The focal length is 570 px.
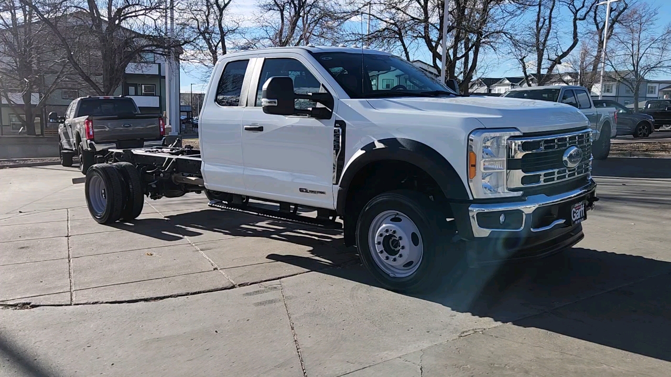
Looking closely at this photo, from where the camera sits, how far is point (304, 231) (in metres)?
7.69

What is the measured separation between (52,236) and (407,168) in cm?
504

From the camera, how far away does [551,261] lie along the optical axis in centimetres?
593

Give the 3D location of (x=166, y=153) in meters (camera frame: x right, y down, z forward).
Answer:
(-2.46, -0.51, 8.23)

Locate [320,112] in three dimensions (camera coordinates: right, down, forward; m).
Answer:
(-0.15, -0.72, 5.41)

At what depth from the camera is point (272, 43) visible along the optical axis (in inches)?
959

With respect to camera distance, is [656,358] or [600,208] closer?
[656,358]

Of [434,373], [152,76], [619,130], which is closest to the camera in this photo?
[434,373]

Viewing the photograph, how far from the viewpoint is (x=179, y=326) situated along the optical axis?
14.5 feet

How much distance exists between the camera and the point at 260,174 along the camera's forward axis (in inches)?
240

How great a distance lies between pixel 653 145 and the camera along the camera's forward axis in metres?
19.3

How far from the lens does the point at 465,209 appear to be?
443cm

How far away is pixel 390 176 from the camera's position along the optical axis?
5273 mm

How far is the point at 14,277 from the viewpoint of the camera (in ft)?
18.7

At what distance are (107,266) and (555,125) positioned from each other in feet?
15.4

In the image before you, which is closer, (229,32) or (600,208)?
(600,208)

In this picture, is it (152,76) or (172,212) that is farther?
(152,76)

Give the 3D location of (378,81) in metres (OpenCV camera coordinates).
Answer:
(0.43, -1.09, 5.77)

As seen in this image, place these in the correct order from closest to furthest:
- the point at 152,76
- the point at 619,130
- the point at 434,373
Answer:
the point at 434,373
the point at 619,130
the point at 152,76

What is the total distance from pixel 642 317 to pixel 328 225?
2.91m

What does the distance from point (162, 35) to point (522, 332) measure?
20.9m

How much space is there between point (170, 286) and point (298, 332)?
67.1 inches

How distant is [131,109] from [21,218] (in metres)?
8.12
